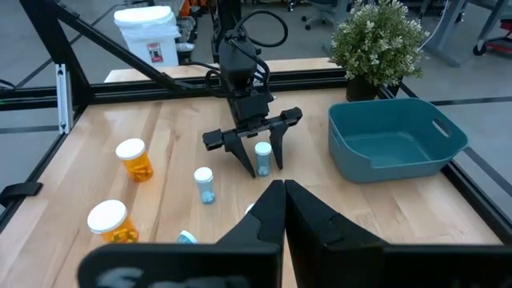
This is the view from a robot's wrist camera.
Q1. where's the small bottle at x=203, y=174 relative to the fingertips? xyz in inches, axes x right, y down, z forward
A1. (-3.5, 1.0, 10.7)

